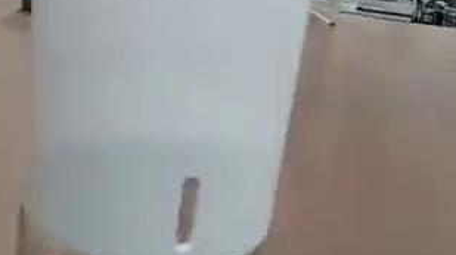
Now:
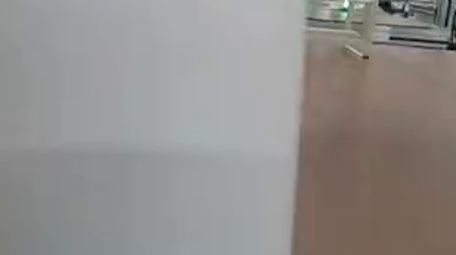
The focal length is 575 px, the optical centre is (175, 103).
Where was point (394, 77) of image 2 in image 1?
[358, 44]
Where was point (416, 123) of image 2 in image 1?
[374, 85]
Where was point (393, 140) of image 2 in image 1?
[351, 99]
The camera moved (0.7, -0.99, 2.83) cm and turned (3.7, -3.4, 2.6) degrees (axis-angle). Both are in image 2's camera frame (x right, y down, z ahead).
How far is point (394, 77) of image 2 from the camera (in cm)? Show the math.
In image 1: (358, 44)
Lens distortion: small
Corrected for the turn = (358, 44) rotated by (-3.7, 3.4, -2.6) degrees = (393, 71)
Parallax in y = 71 − 77 = -6 px, too small to triangulate
Depth ≈ 85.7 cm
